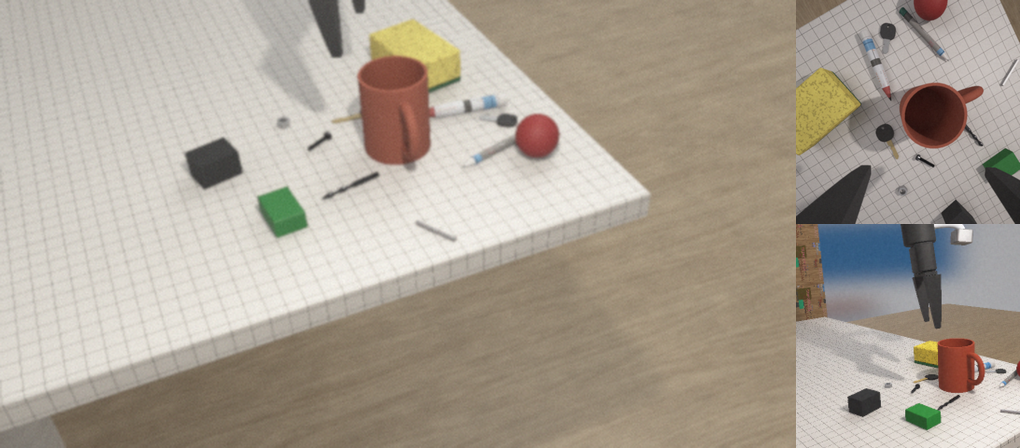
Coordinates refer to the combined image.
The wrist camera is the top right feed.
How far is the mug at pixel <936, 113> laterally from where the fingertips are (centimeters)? 2.4 centimetres to the right
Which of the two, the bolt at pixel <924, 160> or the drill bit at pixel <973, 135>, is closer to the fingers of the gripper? The bolt
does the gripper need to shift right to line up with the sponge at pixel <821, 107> No
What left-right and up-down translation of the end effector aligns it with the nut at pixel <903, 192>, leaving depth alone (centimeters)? 2.3 centimetres to the left / 9.9 centimetres down
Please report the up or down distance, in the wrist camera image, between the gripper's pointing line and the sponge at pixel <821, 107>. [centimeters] 3.9 centimetres up
